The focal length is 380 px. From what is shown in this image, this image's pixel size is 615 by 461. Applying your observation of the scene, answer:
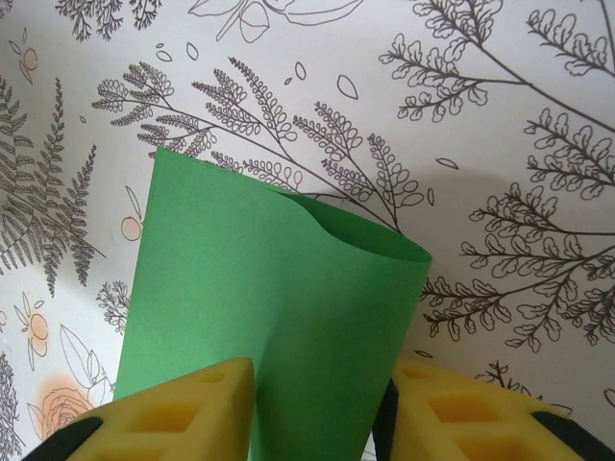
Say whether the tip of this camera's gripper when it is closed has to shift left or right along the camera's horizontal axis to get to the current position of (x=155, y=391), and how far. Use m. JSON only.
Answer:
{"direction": "left", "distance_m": 0.031}

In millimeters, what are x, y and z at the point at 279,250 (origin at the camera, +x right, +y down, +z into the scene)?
(-7, 5, 89)

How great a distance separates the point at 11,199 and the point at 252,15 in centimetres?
12.1

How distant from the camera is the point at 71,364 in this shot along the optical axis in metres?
0.141

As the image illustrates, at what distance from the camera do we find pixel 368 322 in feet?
0.231

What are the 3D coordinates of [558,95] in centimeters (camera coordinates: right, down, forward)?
(4.9, -2.6, 7.2)

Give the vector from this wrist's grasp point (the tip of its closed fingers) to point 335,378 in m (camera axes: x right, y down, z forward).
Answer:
(0.004, -0.006, -0.020)

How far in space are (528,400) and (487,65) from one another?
65 millimetres

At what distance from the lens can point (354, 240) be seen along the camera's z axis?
89 mm

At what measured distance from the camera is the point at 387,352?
7.3 centimetres

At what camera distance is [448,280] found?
0.084m

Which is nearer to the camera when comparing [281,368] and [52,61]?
[281,368]

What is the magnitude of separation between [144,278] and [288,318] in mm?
60

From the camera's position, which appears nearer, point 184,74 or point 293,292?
point 293,292

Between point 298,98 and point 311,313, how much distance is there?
53 millimetres

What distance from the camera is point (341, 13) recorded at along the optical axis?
0.087 meters

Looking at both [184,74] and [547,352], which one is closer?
[547,352]

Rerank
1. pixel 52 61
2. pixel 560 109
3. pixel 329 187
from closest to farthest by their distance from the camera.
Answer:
pixel 560 109 → pixel 329 187 → pixel 52 61

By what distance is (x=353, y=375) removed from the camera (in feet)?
0.239

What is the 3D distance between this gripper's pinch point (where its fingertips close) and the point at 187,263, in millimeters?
47

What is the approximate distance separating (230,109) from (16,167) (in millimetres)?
99

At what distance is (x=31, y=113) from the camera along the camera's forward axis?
135 millimetres

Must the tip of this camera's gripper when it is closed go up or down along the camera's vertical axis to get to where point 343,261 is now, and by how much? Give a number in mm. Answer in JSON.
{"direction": "up", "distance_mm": 30}

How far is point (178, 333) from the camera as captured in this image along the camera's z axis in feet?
0.368

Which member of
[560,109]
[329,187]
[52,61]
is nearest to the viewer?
[560,109]

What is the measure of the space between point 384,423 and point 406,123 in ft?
0.219

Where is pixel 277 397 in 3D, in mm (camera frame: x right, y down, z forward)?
(-7, 37, 83)
